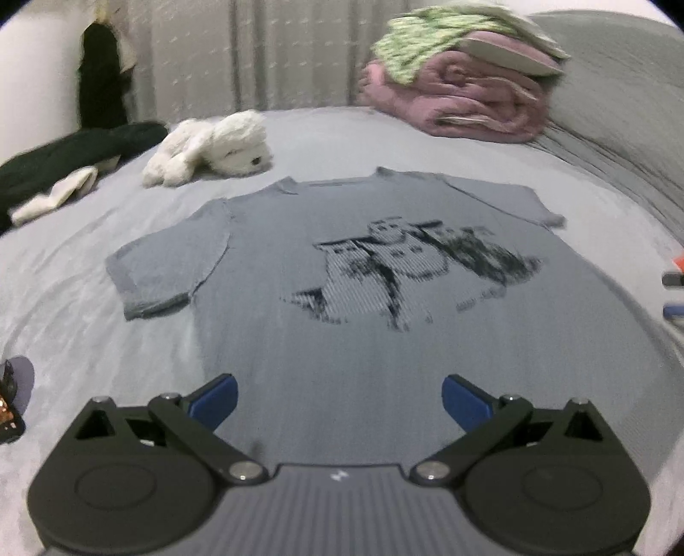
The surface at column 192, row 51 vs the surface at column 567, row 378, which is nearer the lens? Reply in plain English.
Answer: The closer one is the surface at column 567, row 378.
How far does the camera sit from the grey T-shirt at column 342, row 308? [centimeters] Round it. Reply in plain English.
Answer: About 25 centimeters from the camera.
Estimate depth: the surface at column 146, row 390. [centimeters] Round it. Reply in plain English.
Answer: Maybe 19 centimeters.
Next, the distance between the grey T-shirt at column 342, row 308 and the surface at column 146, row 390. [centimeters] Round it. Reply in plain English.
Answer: Estimated: 16 centimeters.
